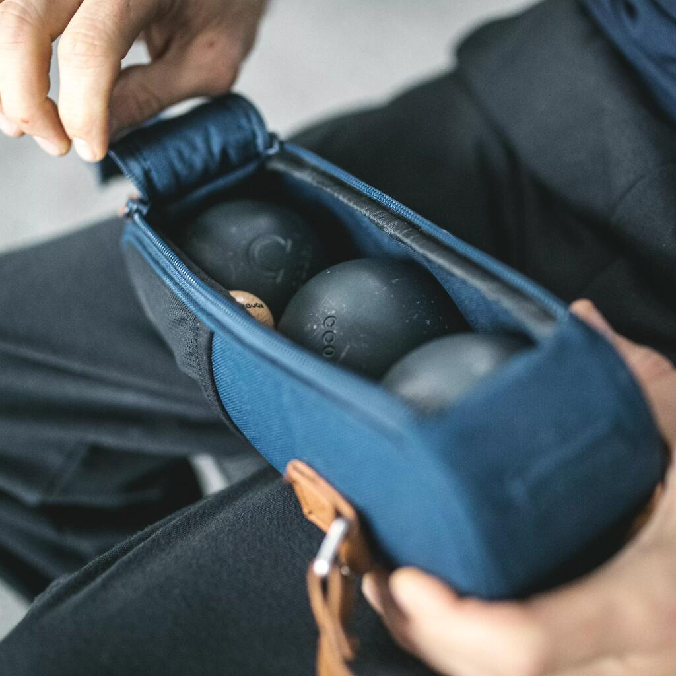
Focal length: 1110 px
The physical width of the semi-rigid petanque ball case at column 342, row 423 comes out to 9.8 cm.
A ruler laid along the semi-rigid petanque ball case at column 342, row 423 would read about 23.0 cm.
